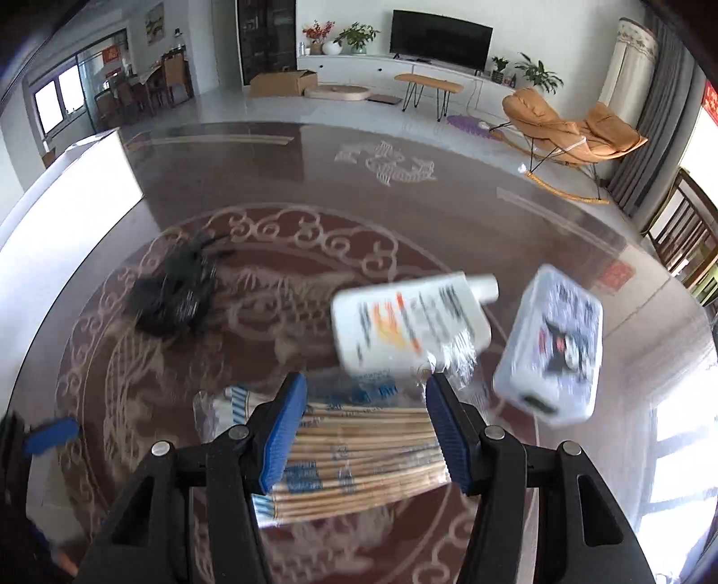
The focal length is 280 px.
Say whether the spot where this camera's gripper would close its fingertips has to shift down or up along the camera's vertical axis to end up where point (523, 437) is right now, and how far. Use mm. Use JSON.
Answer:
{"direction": "down", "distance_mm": 39}

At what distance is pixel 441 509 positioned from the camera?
0.109 m

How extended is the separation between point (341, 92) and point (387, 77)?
0.455 m

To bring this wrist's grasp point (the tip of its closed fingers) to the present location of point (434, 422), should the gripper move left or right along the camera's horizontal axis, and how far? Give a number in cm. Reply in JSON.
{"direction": "right", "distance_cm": 2.7}

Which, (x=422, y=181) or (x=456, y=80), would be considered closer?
(x=422, y=181)

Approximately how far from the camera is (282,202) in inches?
8.93

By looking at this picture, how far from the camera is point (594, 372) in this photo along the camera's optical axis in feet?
0.382

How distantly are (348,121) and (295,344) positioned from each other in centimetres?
197.0

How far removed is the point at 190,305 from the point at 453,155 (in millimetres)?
331

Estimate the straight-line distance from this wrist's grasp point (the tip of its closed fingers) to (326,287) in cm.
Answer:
7.5

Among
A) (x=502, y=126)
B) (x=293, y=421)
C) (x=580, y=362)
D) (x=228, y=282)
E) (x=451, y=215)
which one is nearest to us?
(x=293, y=421)

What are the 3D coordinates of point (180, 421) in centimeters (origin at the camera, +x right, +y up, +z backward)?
(-10.6, -6.5, -12.4)

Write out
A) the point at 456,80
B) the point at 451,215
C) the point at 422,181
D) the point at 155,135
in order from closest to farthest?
1. the point at 451,215
2. the point at 422,181
3. the point at 155,135
4. the point at 456,80

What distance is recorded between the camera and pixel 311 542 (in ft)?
0.320

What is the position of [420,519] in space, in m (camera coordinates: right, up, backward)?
(0.028, -0.105, -0.107)

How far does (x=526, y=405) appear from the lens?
13.4cm

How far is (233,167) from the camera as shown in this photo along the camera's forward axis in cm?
26.7

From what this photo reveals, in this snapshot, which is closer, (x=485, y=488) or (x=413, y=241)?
(x=485, y=488)

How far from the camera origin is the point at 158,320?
133 millimetres

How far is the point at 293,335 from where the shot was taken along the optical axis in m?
0.159

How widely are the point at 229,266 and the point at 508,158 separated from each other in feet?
6.167

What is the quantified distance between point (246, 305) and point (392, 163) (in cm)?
21.9

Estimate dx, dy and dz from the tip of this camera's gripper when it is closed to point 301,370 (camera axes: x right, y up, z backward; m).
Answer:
(-0.035, 0.002, -0.019)

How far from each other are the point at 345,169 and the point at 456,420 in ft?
0.856

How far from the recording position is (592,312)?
0.139m

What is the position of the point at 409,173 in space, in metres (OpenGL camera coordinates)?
(0.048, 0.142, -0.264)

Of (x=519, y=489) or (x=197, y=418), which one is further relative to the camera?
(x=197, y=418)
